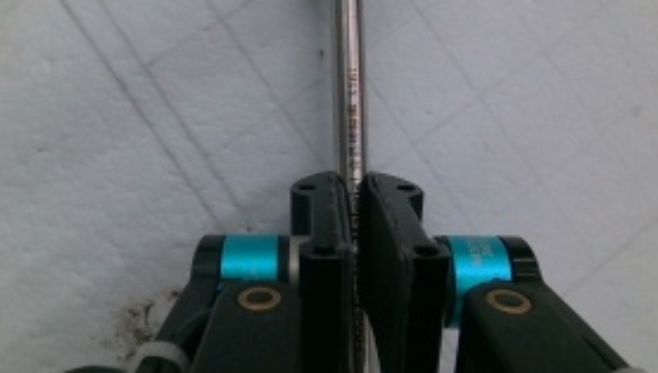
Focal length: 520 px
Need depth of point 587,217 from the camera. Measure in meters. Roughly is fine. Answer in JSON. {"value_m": 0.12}
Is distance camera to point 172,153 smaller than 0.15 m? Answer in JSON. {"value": true}
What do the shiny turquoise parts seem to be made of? They seem to be made of coloured metal.
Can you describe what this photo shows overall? A black gripper with turquoise parts has its two jaws closed around a thin, shiny metal rod. Behind it is a pale, slightly textured surface with faint crossing lines and a dark smudge at the lower left.
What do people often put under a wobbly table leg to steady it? A folded piece of paper or card
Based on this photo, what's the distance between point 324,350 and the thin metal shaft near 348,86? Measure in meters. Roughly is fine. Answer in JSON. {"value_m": 0.05}
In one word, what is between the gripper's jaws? Rod
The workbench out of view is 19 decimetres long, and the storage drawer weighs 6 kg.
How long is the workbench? The workbench is 19 decimetres long.
